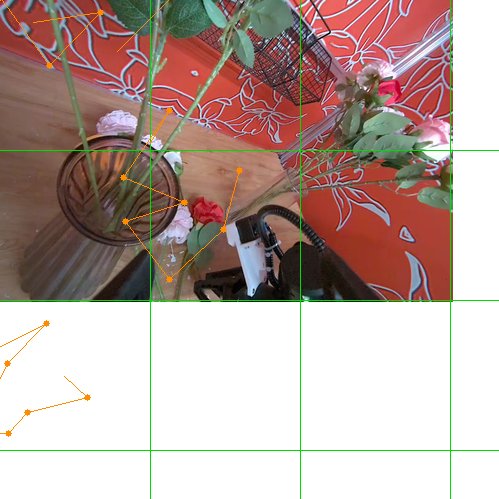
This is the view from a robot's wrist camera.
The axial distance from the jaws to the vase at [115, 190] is 0.11 meters.
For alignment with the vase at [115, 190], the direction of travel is left.
